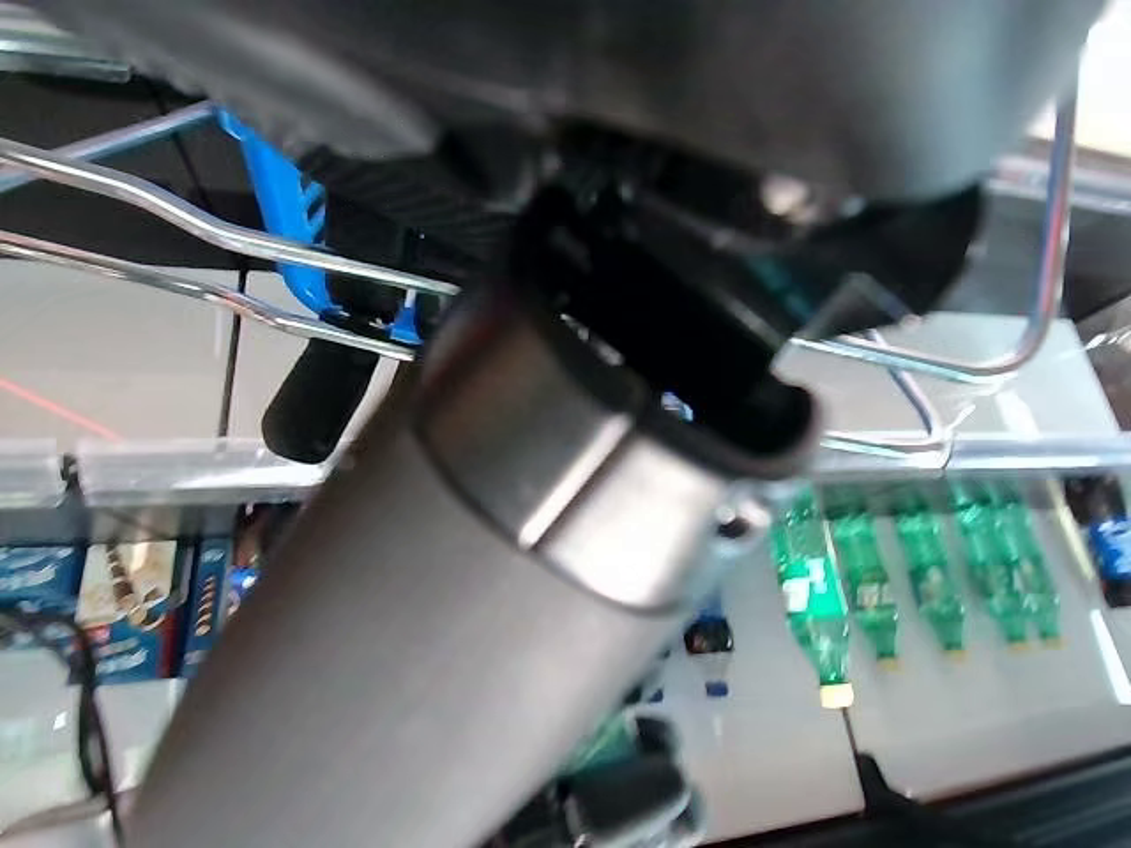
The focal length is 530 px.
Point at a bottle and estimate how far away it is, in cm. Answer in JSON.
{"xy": [806, 575], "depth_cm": 50.5}
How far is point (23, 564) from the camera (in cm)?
50.8
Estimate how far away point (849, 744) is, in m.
0.676
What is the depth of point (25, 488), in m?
0.376
